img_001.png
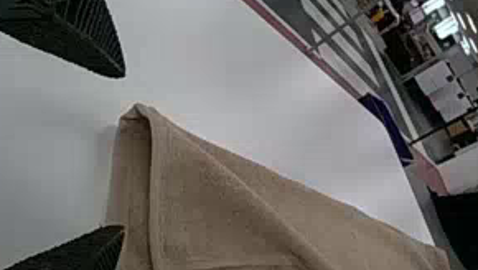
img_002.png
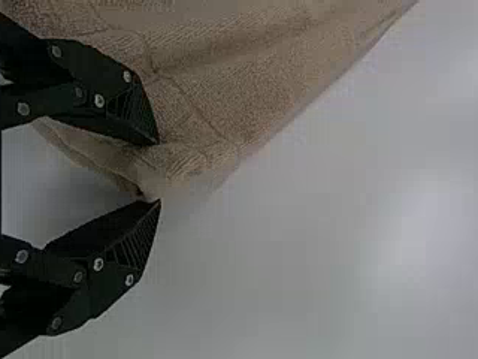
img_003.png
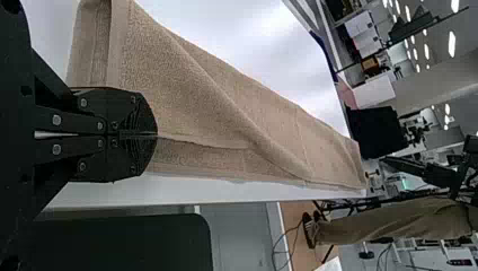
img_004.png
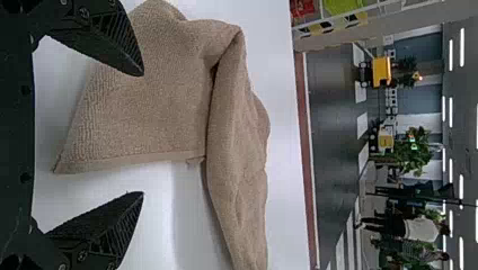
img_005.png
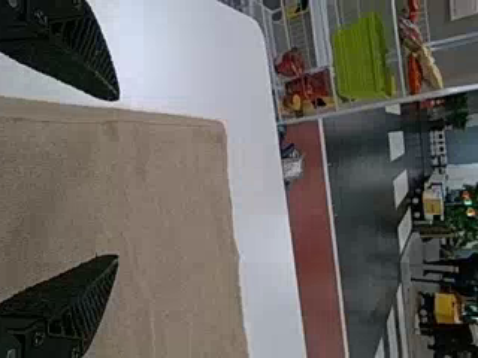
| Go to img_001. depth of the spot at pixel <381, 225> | 24.4 inches |
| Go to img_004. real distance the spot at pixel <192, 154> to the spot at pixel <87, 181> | 4.5 inches |
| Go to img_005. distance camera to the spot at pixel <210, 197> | 16.9 inches |
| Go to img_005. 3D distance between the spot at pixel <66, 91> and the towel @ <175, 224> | 6.9 inches |
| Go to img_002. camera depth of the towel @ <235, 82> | 9.3 inches |
